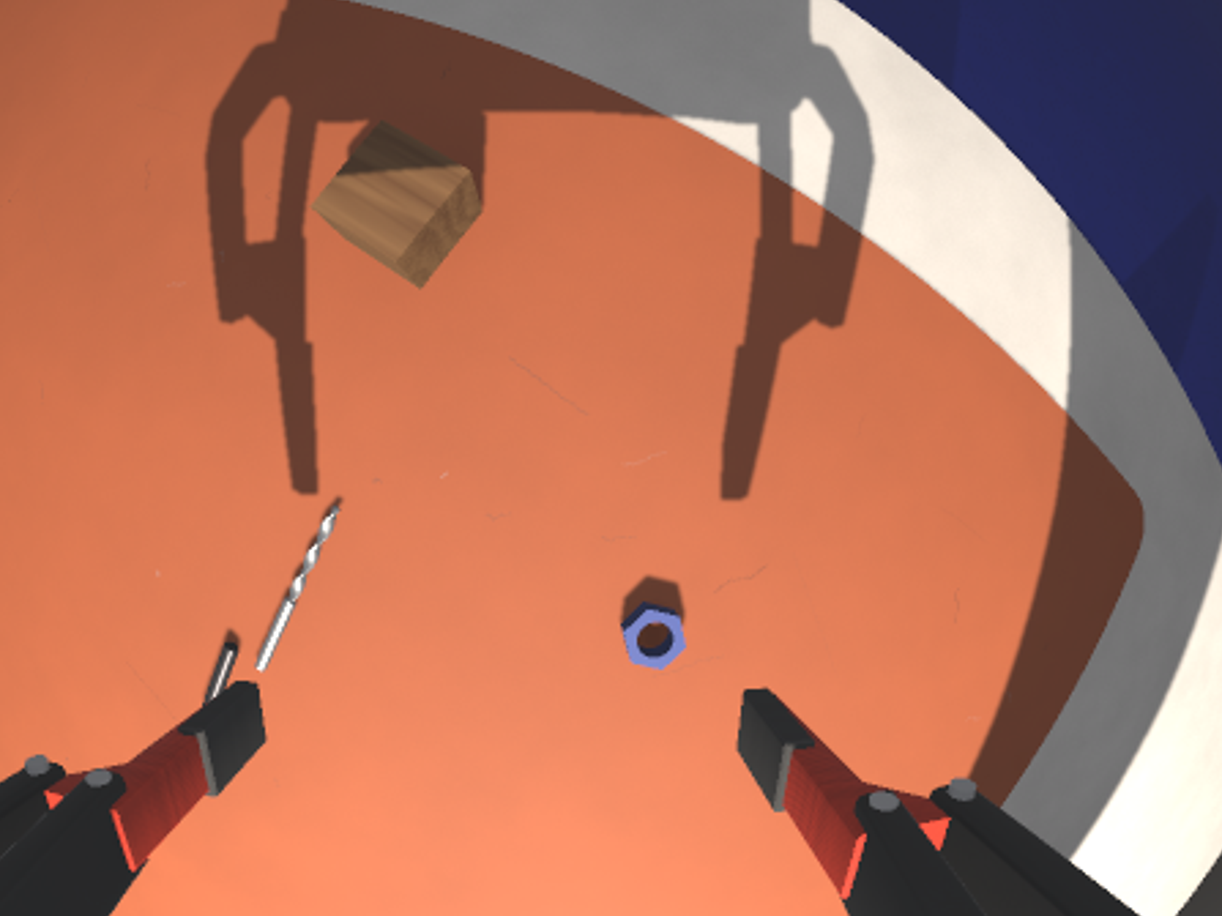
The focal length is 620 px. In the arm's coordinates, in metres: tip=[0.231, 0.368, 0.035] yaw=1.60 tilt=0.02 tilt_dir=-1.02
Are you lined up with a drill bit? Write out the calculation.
Drill bit: pixel (293, 591)
Going straight down, the gripper lands at: (510, 644)
Gap right in the image ~ -0.065 m
Gap up in the image ~ 0.015 m
Image right, in the arm's axes = (cos(yaw), sin(yaw)) = (cos(1.60), sin(1.60)) = (-0.029, 1.000)
Image up, in the arm's axes = (-sin(yaw), cos(yaw)) = (-1.000, -0.029)
Move = gap right * image right + gap up * image up = -0.065 * (-0.029, 1.000) + 0.015 * (-1.000, -0.029) = (-0.013, -0.065) m
Goal = tip + move = (0.231, 0.368) + (-0.013, -0.065) = (0.218, 0.303) m
Length of the move = sqrt((-0.013)**2 + (-0.065)**2) = 0.066 m
Lined up (within 0.02 m)? 0.066 >= 0.02, so no
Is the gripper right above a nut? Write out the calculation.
Nut: pixel (665, 646)
Going straight down, the gripper lands at: (510, 644)
Gap right in the image ~ 0.044 m
Gap up in the image ~ 0.001 m
Image right, in the arm's axes = (cos(yaw), sin(yaw)) = (cos(1.60), sin(1.60)) = (-0.029, 1.000)
Image up, in the arm's axes = (-sin(yaw), cos(yaw)) = (-1.000, -0.029)
Move = gap right * image right + gap up * image up = 0.044 * (-0.029, 1.000) + 0.001 * (-1.000, -0.029) = (-0.002, 0.044) m
Goal = tip + move = (0.231, 0.368) + (-0.002, 0.044) = (0.229, 0.412) m
Length of the move = sqrt((-0.002)**2 + 0.044**2) = 0.044 m
Lined up (within 0.02 m)? 0.044 >= 0.02, so no
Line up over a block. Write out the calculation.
Block: pixel (400, 203)
Going straight down, the gripper lands at: (510, 644)
Gap right in the image ~ -0.025 m
Gap up in the image ~ 0.117 m
Image right, in the arm's axes = (cos(yaw), sin(yaw)) = (cos(1.60), sin(1.60)) = (-0.029, 1.000)
Image up, in the arm's axes = (-sin(yaw), cos(yaw)) = (-1.000, -0.029)
Move = gap right * image right + gap up * image up = -0.025 * (-0.029, 1.000) + 0.117 * (-1.000, -0.029) = (-0.116, -0.028) m
Goal = tip + move = (0.231, 0.368) + (-0.116, -0.028) = (0.115, 0.340) m
Length of the move = sqrt((-0.116)**2 + (-0.028)**2) = 0.119 m
Lined up before moving (within 0.02 m)? 0.119 >= 0.02, so no
